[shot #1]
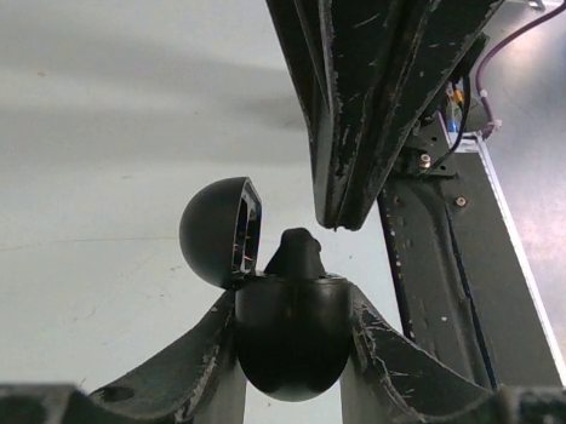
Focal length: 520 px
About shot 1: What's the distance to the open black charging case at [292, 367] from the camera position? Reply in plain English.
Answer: The distance between the lens and the open black charging case at [292, 367] is 10.7 centimetres.
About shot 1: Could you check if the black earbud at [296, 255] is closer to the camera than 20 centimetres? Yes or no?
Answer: yes
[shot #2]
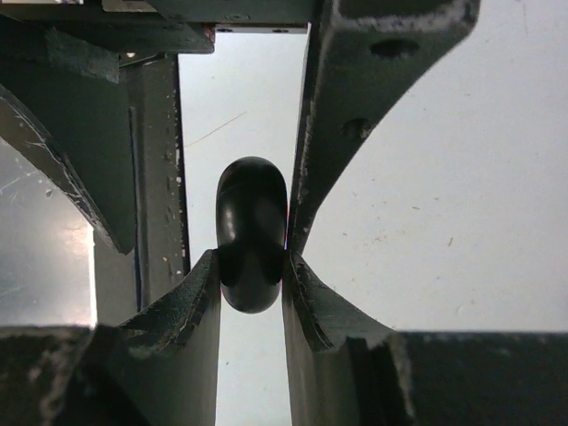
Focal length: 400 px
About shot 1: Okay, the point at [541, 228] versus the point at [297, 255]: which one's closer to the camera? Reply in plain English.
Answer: Measured from the camera, the closer of the point at [541, 228] and the point at [297, 255] is the point at [297, 255].
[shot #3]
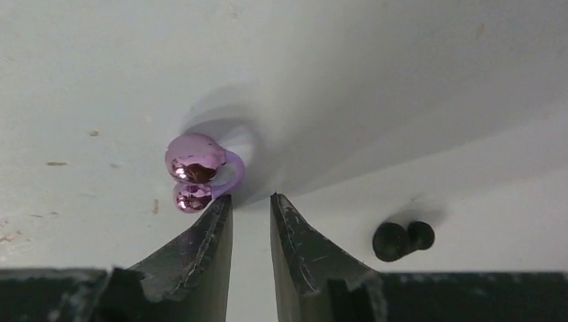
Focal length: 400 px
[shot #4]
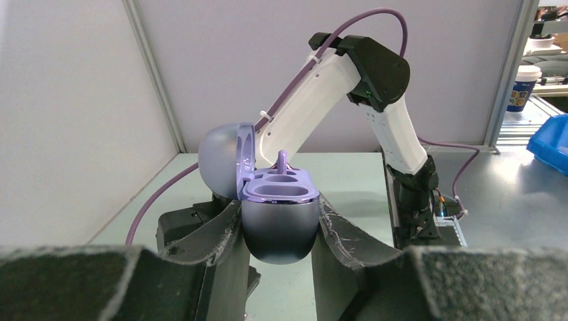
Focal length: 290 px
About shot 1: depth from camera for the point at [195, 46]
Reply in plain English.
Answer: From where the picture was taken, the point at [195, 46] is about 59.9 centimetres away.
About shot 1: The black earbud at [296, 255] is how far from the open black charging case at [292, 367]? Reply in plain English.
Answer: A straight line from the open black charging case at [292, 367] to the black earbud at [296, 255] would be 2.4 centimetres long.
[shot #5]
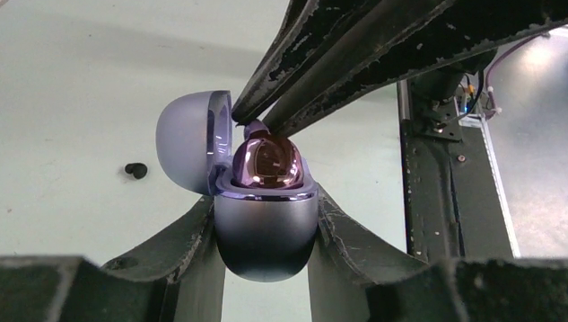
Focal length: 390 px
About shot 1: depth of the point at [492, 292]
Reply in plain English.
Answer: The point at [492, 292] lies at roughly 44.6 centimetres from the camera.
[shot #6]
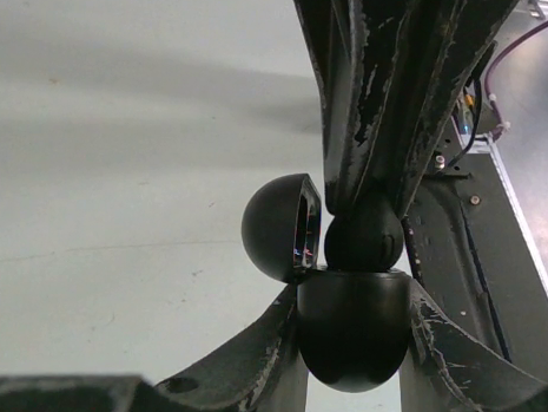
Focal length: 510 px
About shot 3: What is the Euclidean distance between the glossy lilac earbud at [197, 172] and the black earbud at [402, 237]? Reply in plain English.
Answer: The distance of the glossy lilac earbud at [197, 172] from the black earbud at [402, 237] is about 9.6 centimetres.
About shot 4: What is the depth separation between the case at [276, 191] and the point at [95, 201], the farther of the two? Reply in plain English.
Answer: The camera's distance to the point at [95, 201] is greater than its distance to the case at [276, 191] by 62.8 centimetres.
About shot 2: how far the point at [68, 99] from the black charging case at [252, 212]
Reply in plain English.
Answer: Measured point to point, the point at [68, 99] and the black charging case at [252, 212] are 6.5 centimetres apart.
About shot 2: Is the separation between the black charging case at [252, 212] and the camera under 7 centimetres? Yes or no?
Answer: no
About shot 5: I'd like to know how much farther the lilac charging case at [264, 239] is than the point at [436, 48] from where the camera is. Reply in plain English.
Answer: How much farther the lilac charging case at [264, 239] is than the point at [436, 48] from the camera: 2.2 centimetres.
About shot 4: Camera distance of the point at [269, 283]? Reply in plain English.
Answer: The point at [269, 283] is at a depth of 5.9 centimetres.
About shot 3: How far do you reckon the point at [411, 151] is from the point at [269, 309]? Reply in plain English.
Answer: As the crow flies, the point at [411, 151] to the point at [269, 309] is 10.3 centimetres.
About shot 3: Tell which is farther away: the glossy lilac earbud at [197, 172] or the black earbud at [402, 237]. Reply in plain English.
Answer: Ranking the glossy lilac earbud at [197, 172] and the black earbud at [402, 237] by depth, the farther comes out as the black earbud.
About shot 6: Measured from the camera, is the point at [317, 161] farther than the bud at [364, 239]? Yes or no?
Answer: yes
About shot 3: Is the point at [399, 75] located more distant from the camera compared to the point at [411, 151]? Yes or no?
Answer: no
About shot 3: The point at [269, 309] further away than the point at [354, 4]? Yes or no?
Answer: yes
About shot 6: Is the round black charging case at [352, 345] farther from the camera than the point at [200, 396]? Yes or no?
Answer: yes
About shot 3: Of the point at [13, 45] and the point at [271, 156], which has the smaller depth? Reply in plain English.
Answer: Weighing the point at [13, 45] against the point at [271, 156] for camera distance, the nearer is the point at [13, 45].
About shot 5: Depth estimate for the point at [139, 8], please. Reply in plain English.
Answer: The estimated depth of the point at [139, 8] from the camera is 68.9 centimetres.
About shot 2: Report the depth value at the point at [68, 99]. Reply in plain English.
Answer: The estimated depth of the point at [68, 99] from the camera is 11.3 centimetres.
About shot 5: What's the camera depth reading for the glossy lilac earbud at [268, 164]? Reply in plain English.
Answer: Looking through the camera, the glossy lilac earbud at [268, 164] is about 10.1 centimetres away.
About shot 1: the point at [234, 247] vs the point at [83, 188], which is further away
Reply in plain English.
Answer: Seen from the camera, of the point at [234, 247] and the point at [83, 188] the further one is the point at [83, 188].
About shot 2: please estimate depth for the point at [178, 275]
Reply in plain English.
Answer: The camera is separated from the point at [178, 275] by 40.2 centimetres.
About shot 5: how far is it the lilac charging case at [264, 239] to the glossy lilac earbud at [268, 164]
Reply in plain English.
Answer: The Euclidean distance from the lilac charging case at [264, 239] to the glossy lilac earbud at [268, 164] measures 1.9 centimetres.
